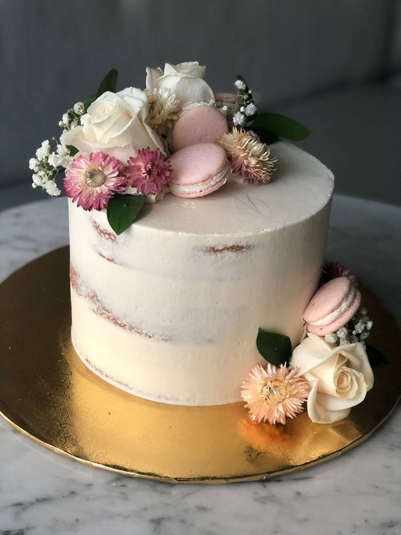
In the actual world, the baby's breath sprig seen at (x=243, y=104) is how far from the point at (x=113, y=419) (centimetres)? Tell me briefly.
Best guess: 23.9 cm.

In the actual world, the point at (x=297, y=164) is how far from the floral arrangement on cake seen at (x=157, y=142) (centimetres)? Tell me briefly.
Best guess: 13.4 cm.

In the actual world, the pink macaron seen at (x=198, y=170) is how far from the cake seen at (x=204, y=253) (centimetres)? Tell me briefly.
Best guess: 5.8 cm.

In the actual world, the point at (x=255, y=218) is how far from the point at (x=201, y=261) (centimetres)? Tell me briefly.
Best guess: 4.7 cm.

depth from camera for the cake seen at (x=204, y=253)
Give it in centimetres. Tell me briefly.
Approximately 69.5 cm.

